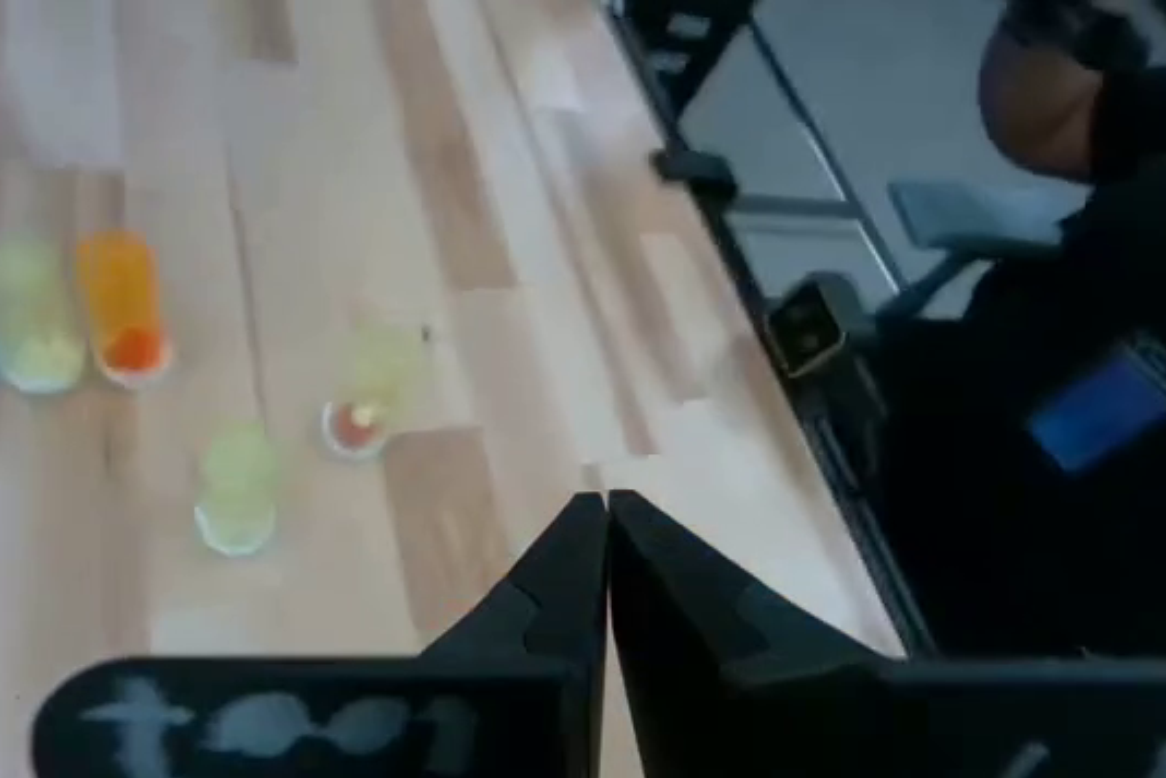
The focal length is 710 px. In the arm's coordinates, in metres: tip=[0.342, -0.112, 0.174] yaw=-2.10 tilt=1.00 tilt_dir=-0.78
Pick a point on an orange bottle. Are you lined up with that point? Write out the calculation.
Orange bottle: at (119, 283)
Going straight down, the gripper lands at: (396, 727)
Gap right in the picture ≈ -0.117 m
Gap up in the picture ≈ 0.112 m
Picture right, in the arm's axes = (cos(yaw), sin(yaw)) = (cos(-2.10), sin(-2.10)) = (-0.505, -0.863)
Picture up, in the arm's axes = (-sin(yaw), cos(yaw)) = (0.863, -0.505)
Move = gap right × picture right + gap up × picture up = -0.117 × (-0.505, -0.863) + 0.112 × (0.863, -0.505) = (0.156, 0.044) m
Target = tip + move = (0.342, -0.112) + (0.156, 0.044) = (0.498, -0.068) m
Length of the move = √(0.156² + 0.044²) = 0.162 m
Lined up (within 0.02 m)? 0.162 ≥ 0.02, so no
